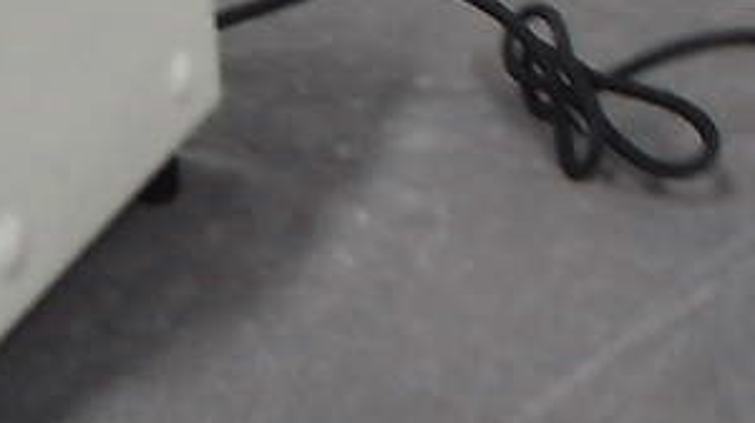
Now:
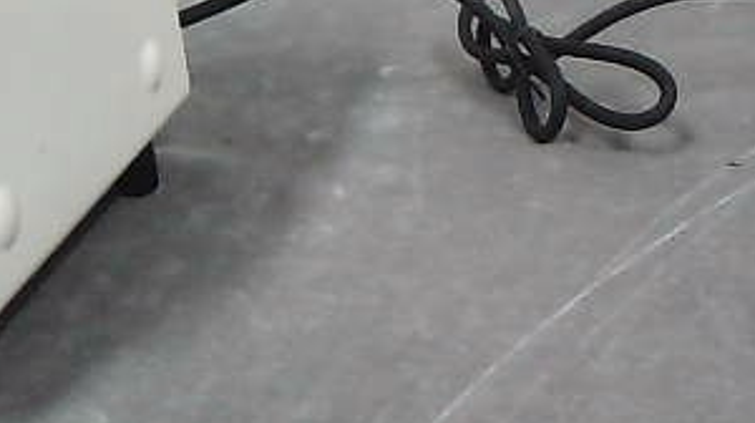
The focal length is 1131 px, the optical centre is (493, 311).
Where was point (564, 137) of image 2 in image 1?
[599, 174]
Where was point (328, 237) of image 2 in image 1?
[346, 269]
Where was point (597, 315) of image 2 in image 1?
[614, 384]
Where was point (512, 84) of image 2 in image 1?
[550, 111]
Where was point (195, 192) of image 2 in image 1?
[214, 205]
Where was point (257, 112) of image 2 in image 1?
[287, 119]
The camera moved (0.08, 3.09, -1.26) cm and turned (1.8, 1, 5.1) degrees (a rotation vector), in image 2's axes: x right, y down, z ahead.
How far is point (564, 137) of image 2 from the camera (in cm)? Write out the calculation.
Match in image 1: (599, 174)
Lens distortion: small
Without the rotation = (599, 174) rotated by (-1.8, -1, -5.1) degrees = (568, 202)
Shift in y = 202 - 137 = 65 px
Pixels from centre = 202 - 311 = -109 px
Depth = (focal length · move down - pixels from centre · move ahead) / shift = (1131 · 3.09 - (-109) · (-1.26)) / 65 = (3494.79 - 137.34) / 65 = 3357.45 / 65 = 51.7 cm
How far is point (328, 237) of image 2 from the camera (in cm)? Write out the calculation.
Match in image 1: (346, 269)
Lens distortion: small
Without the rotation = (346, 269) rotated by (-1.8, -1, -5.1) degrees = (324, 319)
Shift in y = 319 - 237 = 82 px
Pixels from centre = 319 - 311 = 8 px
Depth = (focal length · move down - pixels from centre · move ahead) / shift = (1131 · 3.09 - 8 · (-1.26)) / 82 = (3494.79 - (-10.08)) / 82 = 3504.87 / 82 = 42.7 cm
